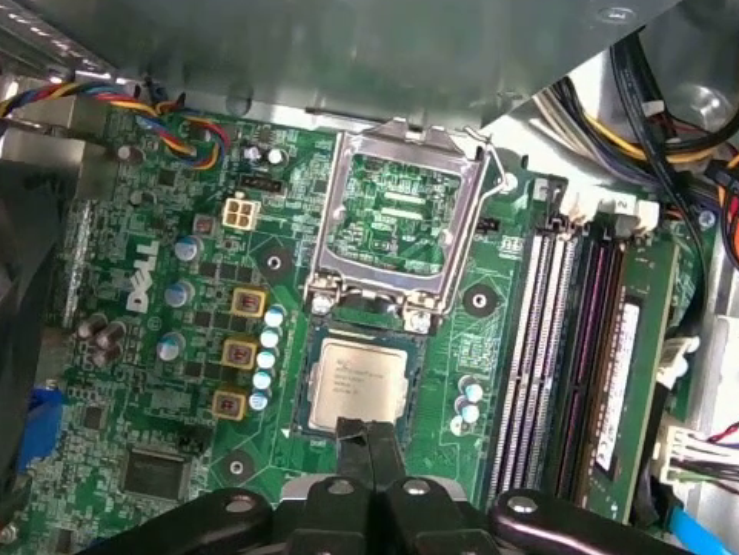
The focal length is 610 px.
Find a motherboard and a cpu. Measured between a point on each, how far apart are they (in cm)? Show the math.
Motherboard: at (172, 346), depth ≈ 21.2 cm
Cpu: at (360, 386), depth ≈ 21.3 cm
Gap across the image ≈ 6.7 cm
Depth gap = 21.3 - 21.2 = 0.1 cm
Total distance = √(gap across the image² + depth gap²) = √(6.7² + 0.1²) = 6.7 cm
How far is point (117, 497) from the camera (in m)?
0.220
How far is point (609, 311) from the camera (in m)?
0.211
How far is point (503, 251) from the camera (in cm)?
22.0
